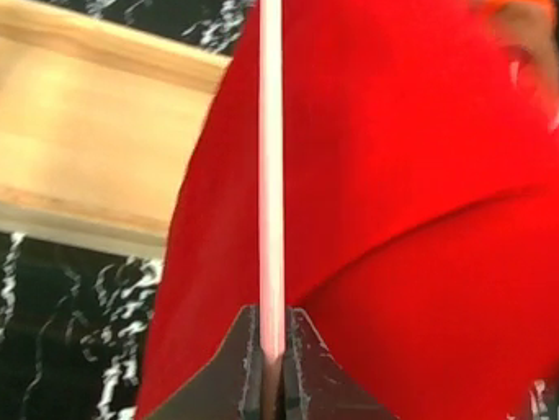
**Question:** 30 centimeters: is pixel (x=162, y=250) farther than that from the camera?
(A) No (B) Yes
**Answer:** (B)

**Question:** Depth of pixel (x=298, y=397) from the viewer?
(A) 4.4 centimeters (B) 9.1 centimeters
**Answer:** (B)

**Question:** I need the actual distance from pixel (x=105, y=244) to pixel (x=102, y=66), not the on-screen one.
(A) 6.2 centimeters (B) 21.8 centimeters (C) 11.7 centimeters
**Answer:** (B)

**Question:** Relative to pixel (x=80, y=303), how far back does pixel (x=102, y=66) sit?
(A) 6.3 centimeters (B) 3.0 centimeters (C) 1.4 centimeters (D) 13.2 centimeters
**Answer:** (D)

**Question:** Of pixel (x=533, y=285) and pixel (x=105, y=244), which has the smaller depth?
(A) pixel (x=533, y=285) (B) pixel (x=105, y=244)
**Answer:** (A)

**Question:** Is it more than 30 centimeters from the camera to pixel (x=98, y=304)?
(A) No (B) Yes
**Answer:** (B)

